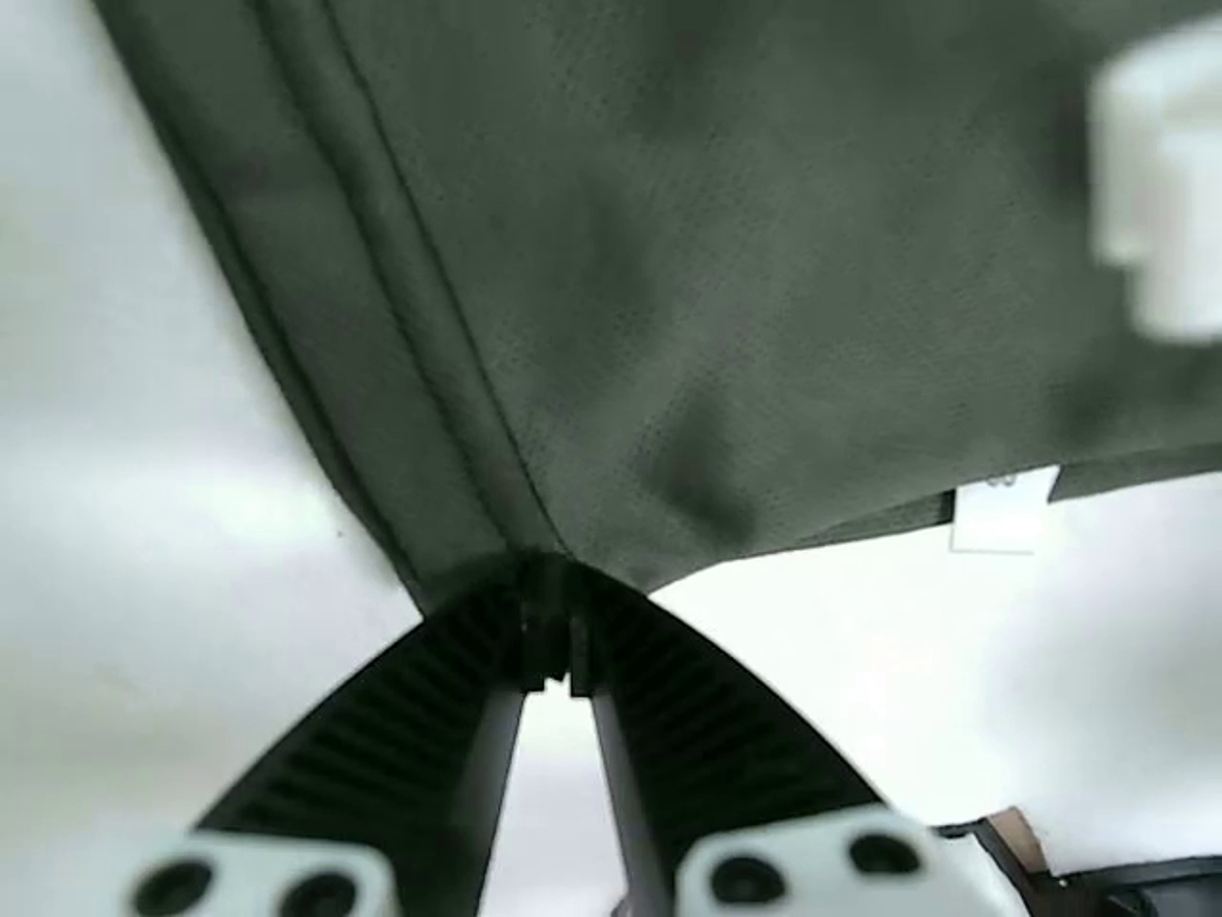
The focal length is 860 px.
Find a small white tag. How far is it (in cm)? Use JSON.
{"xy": [999, 511], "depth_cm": 14.5}
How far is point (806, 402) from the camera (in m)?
0.123
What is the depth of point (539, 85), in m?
0.097
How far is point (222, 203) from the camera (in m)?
0.100
